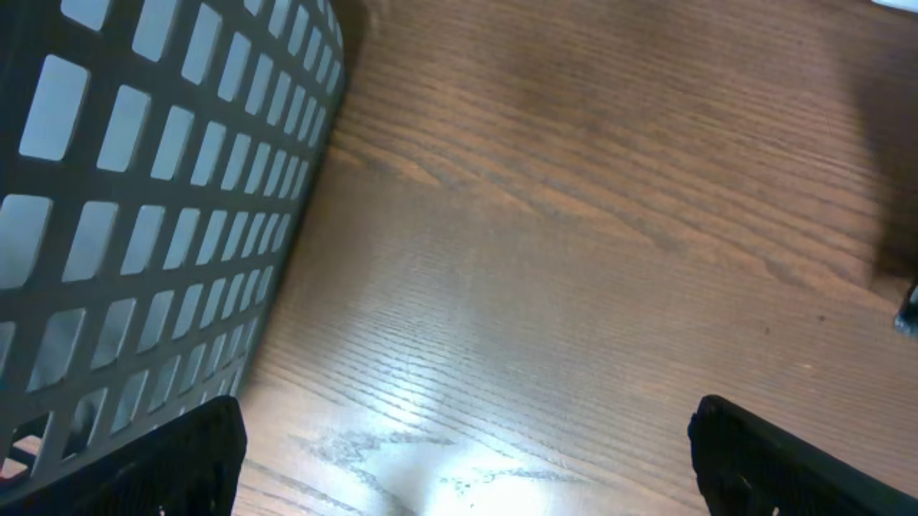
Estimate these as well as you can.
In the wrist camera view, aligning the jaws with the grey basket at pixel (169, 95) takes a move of 10.0 cm to the left and 5.3 cm up.
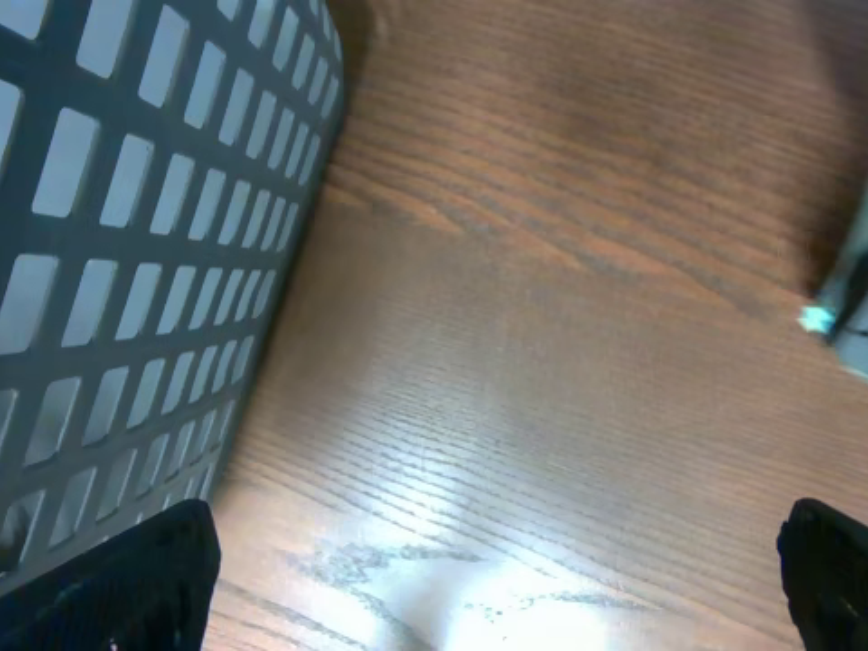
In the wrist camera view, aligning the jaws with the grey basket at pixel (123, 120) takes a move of 10.0 cm to the left and 5.3 cm up.
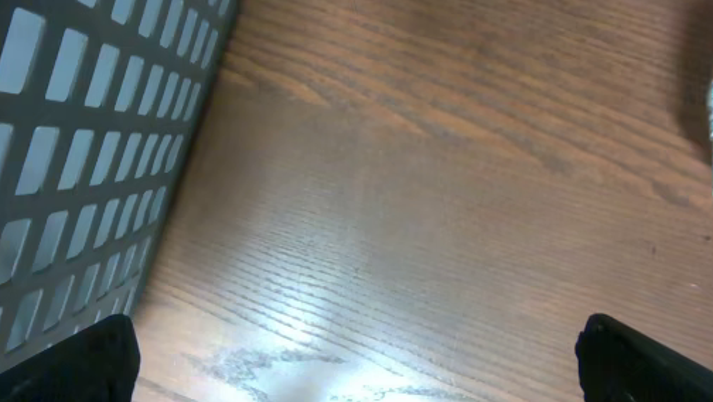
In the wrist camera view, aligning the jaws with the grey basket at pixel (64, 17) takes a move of 10.0 cm to the left and 5.3 cm up.
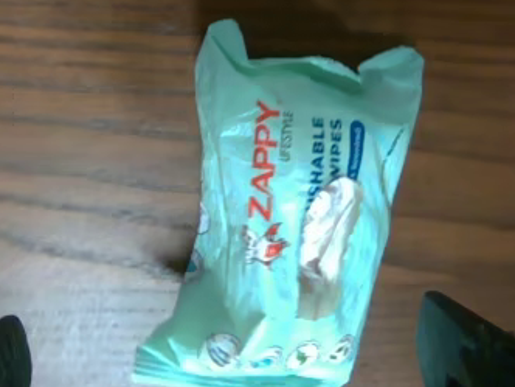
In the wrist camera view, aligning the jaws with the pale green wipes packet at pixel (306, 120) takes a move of 2.7 cm to the right and 2.5 cm up.
